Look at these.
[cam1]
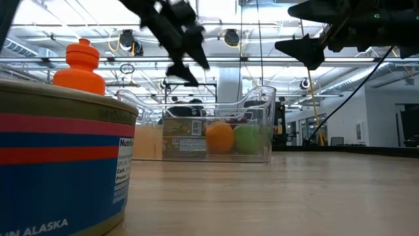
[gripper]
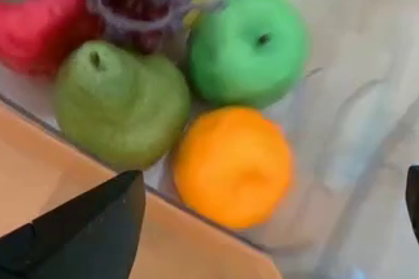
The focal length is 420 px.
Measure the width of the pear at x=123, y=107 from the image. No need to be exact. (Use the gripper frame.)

Approx. 0.07 m.

